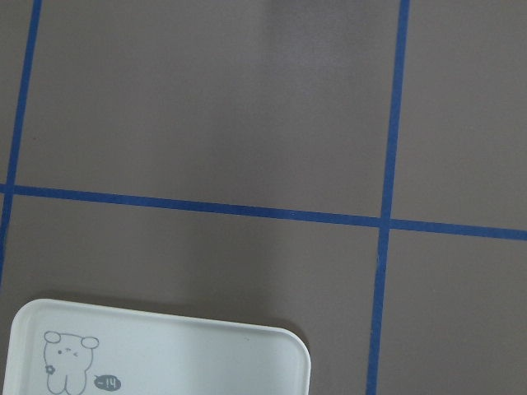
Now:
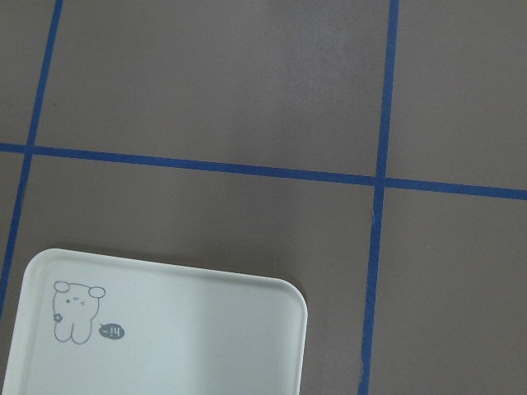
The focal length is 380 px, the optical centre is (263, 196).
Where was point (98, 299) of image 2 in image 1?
[91, 349]
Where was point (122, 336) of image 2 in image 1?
[118, 387]
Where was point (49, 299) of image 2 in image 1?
[40, 351]
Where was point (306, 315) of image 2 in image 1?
[309, 364]
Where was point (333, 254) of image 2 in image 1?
[337, 300]
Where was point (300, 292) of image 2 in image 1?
[301, 340]
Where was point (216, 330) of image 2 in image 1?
[217, 380]
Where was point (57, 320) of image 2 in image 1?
[49, 372]
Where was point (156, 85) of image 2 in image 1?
[144, 118]
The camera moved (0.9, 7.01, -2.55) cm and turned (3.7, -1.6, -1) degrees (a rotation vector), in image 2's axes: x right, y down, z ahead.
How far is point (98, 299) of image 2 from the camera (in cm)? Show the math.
In image 1: (91, 349)
Lens distortion: small
Corrected for the turn = (91, 349) rotated by (-3.7, 1.6, 1) degrees = (96, 373)
Parallax in y = 373 - 299 = 74 px
Pixels from centre = 373 - 196 = 177 px
Depth = (focal length * move down - pixels from centre * move ahead) / parallax = (380 * 7.01 - 177 * (-2.55)) / 74 = (2663.8 - (-451.35)) / 74 = 3115.15 / 74 = 42.1 cm
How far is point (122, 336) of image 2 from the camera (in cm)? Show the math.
In image 1: (118, 387)
Lens distortion: small
Corrected for the turn = (118, 387) rotated by (-3.7, 1.6, 1) degrees = (122, 414)
Parallax in y = 414 - 336 = 78 px
Pixels from centre = 414 - 196 = 218 px
Depth = (focal length * move down - pixels from centre * move ahead) / parallax = (380 * 7.01 - 218 * (-2.55)) / 78 = (2663.8 - (-555.9)) / 78 = 3219.7 / 78 = 41.3 cm
